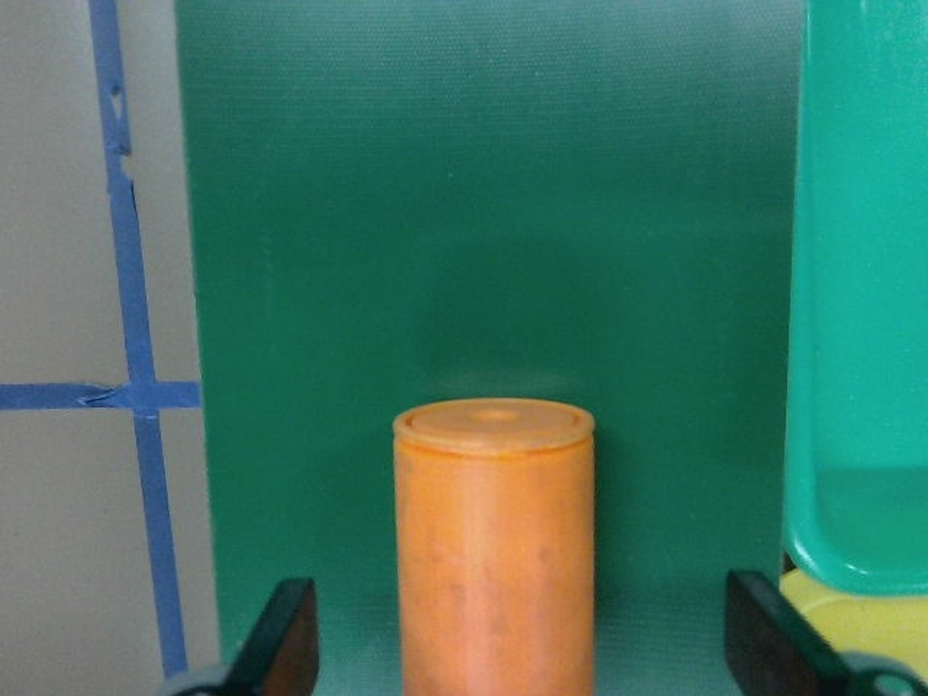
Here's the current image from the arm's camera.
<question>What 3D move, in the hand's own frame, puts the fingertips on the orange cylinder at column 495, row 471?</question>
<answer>0.6 cm to the left, 3.6 cm up, 2.4 cm back</answer>
